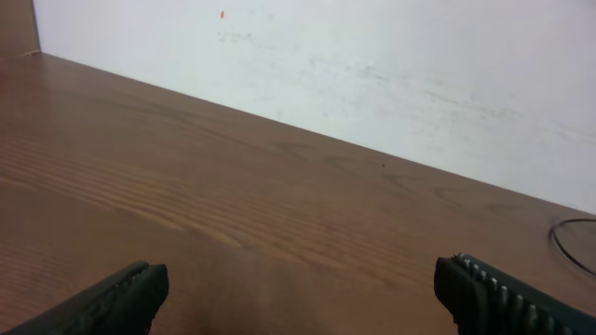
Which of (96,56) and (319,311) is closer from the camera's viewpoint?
(319,311)

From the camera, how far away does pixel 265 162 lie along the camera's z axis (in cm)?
47.4

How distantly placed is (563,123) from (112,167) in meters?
0.772

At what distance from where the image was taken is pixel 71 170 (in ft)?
1.133

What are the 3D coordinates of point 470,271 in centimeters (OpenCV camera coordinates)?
(4.7, 2.9, 8.4)

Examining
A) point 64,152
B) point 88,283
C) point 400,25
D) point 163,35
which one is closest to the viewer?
point 88,283

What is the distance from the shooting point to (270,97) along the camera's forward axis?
0.597 metres

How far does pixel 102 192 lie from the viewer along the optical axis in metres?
0.330

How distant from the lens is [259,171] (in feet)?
1.462

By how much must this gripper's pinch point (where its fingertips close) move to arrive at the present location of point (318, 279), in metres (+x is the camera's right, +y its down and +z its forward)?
(0.020, 0.080, 0.212)

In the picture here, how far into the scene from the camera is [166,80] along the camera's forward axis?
59.8 cm

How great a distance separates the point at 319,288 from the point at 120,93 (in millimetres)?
492

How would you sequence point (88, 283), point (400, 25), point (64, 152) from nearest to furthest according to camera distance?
point (88, 283) < point (64, 152) < point (400, 25)

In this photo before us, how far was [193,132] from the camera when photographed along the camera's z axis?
0.491 metres

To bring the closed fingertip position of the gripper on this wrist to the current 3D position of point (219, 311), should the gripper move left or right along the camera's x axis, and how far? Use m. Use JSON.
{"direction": "left", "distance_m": 0.067}

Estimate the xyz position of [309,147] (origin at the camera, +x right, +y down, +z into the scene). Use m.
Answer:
(0.017, -0.038, 0.556)

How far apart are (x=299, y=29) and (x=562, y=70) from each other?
1.553 feet

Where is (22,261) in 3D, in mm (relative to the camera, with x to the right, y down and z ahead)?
(-226, 76, 244)

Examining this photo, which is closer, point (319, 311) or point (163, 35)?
point (319, 311)

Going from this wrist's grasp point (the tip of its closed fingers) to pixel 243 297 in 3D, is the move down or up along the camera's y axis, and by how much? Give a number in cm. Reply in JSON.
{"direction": "down", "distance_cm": 8.2}

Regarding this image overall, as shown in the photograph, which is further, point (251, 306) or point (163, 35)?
point (163, 35)

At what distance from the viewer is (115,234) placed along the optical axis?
0.946 feet

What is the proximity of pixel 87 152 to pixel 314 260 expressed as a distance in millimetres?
314

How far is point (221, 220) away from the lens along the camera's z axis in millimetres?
342

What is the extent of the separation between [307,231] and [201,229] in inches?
4.81

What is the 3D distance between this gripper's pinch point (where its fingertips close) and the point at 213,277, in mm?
209

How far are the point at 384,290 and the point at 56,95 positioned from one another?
564mm
